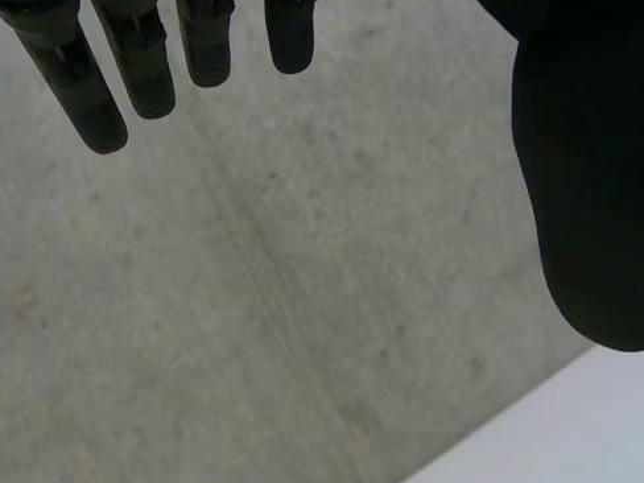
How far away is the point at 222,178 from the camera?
661 millimetres

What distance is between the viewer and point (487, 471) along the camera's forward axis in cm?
56.7

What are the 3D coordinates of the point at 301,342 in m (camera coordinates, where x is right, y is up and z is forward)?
(-0.026, -0.127, 0.646)

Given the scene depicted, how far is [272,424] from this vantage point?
61.3 cm

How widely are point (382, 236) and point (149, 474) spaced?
411 mm

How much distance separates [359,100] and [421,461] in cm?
49.6

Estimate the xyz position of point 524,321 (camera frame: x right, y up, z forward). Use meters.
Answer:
(0.291, -0.115, 0.746)

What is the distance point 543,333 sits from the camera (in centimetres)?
75.1

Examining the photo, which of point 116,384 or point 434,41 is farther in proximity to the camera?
point 434,41

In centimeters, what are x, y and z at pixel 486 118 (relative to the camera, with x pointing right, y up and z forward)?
(24.9, 18.7, 80.3)

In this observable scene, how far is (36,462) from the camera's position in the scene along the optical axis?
0.53 m

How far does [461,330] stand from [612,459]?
0.26 m

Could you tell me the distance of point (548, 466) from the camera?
51.8 centimetres

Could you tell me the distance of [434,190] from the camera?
2.457ft

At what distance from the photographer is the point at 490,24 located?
0.85m

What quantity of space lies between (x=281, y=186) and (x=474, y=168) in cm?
29.5

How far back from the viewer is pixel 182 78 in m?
0.67

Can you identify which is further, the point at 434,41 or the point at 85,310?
the point at 434,41

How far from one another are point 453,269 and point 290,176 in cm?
26.1

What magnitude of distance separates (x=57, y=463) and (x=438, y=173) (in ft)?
1.99
